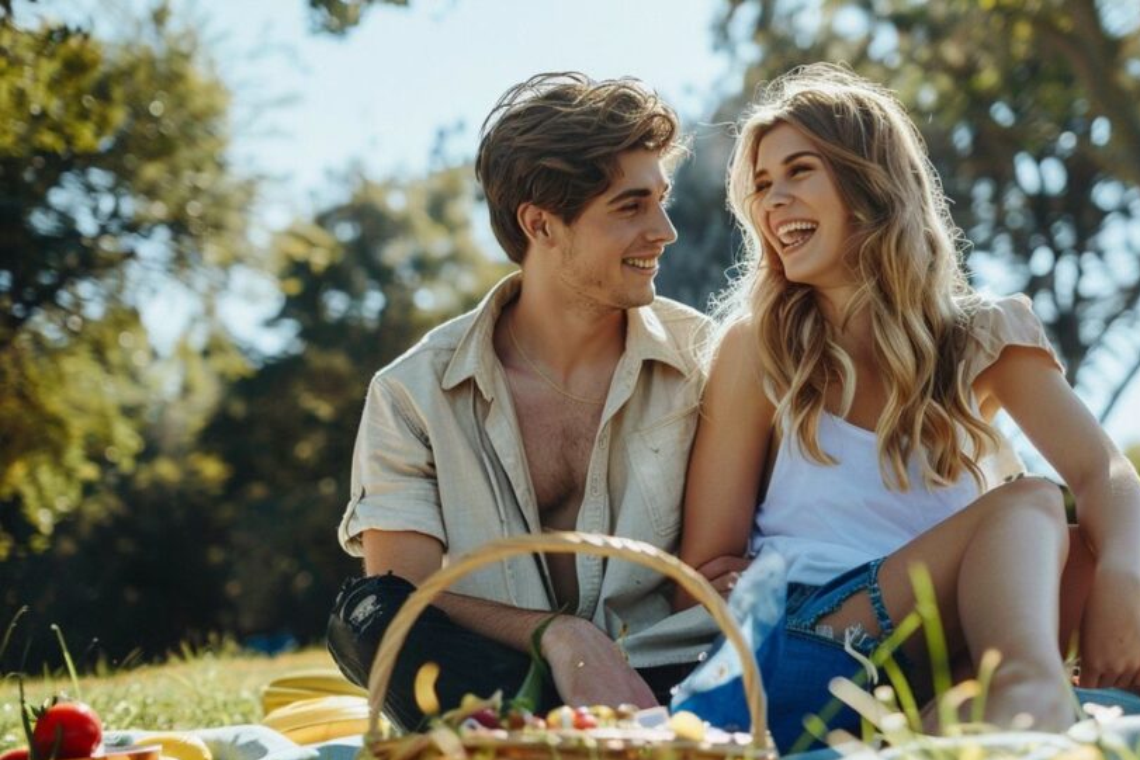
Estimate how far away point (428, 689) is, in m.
2.41
